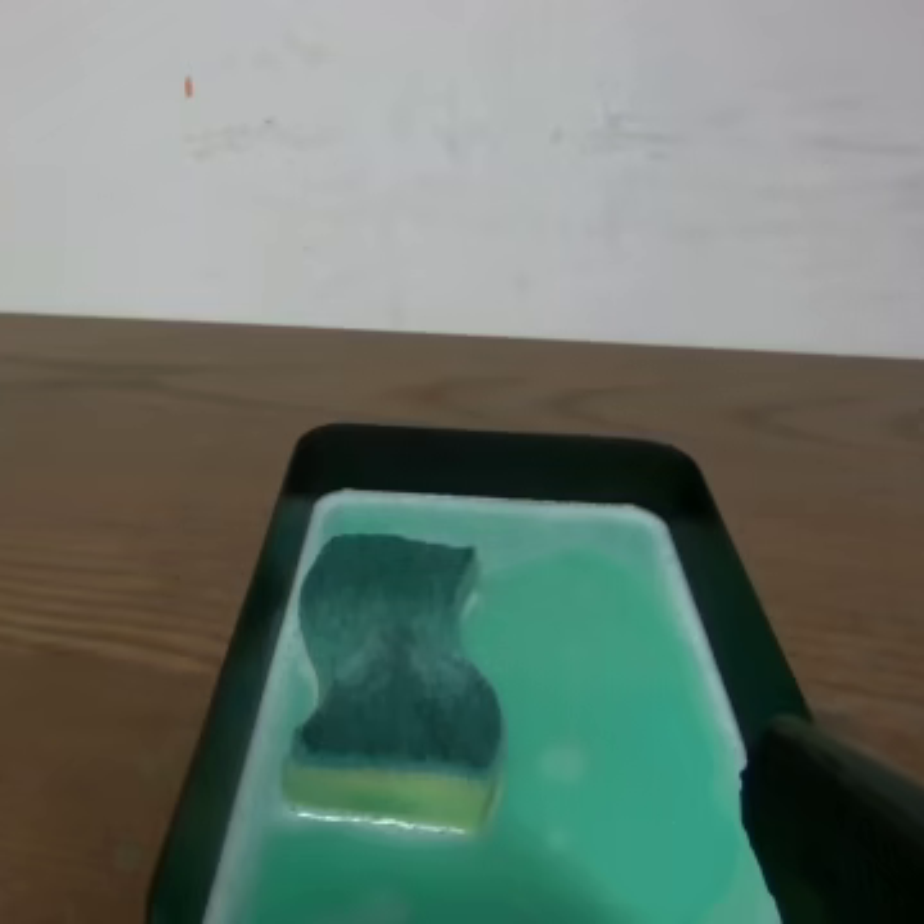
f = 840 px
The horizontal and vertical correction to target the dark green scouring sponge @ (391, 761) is 1.4 cm to the right and 14.4 cm down.
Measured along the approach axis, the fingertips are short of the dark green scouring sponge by 14.0 cm.
